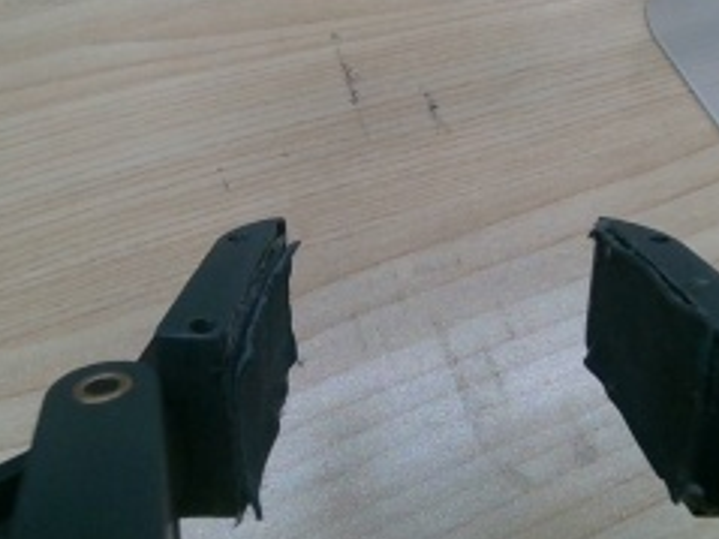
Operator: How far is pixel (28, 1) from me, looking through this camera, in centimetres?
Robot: 22.0 cm
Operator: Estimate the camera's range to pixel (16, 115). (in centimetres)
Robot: 20.0 cm
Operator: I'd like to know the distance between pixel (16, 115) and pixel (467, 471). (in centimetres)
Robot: 16.7 cm
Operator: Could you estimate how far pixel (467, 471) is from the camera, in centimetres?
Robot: 14.8 cm
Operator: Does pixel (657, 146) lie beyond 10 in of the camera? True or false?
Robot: false
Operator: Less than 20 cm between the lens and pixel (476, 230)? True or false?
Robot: true
